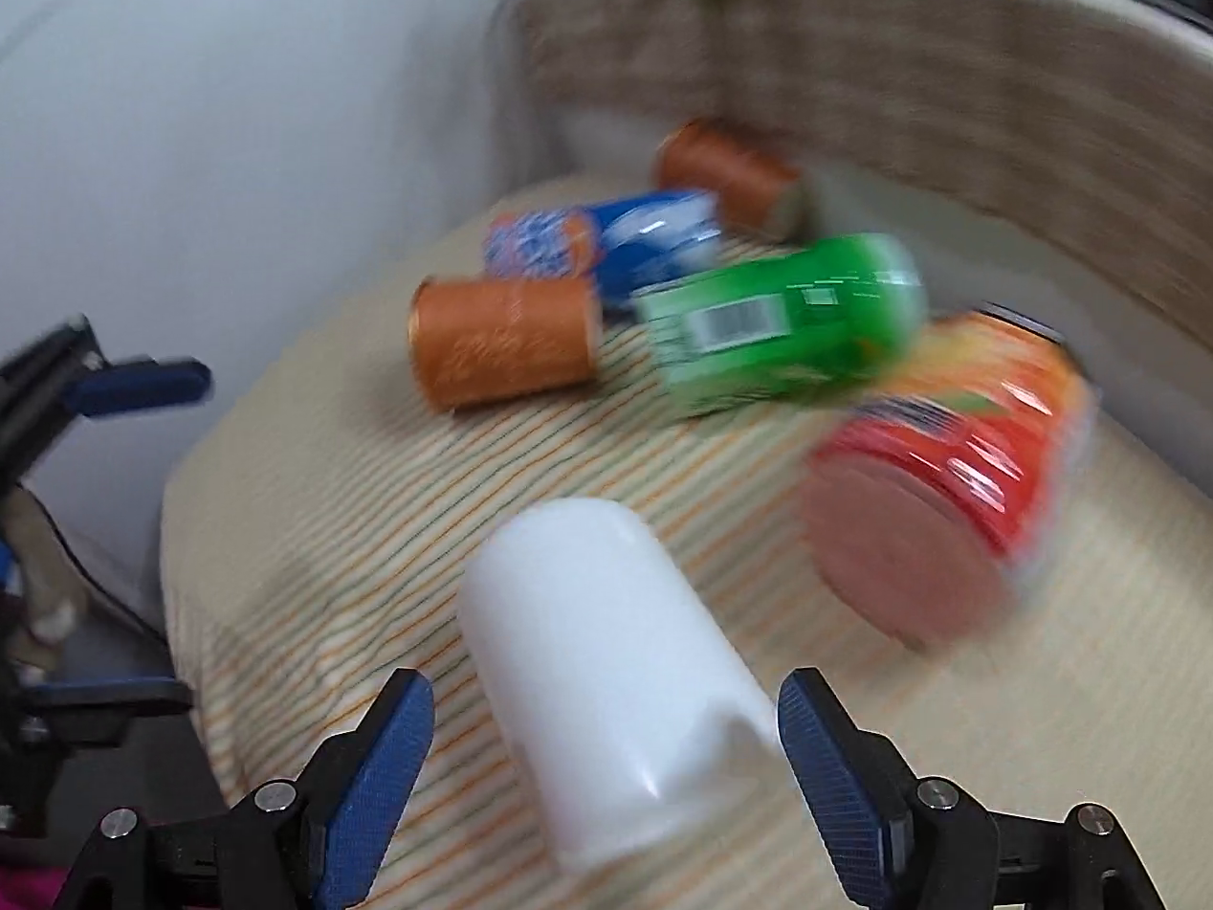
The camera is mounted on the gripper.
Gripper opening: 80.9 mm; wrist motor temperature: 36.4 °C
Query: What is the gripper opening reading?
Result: 80.9 mm
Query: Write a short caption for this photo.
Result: A gripper reaches toward a white cup-like object on a striped cloth, with several cans lying nearby.
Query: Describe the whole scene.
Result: Several cylindrical containers lie on their sides on a striped cloth over a rounded surface, including orange, blue, green and red ones, with a plain white one closest to the camera. Two dark gripper fingers sit on either side of the white one, and part of another dark device shows at the left. The view is blurry, with a pale wall and a brown textured surface behind.
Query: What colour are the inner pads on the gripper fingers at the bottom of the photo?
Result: The inner pads are blue.
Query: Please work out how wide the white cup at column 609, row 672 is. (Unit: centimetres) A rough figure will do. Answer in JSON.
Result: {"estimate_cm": 7}
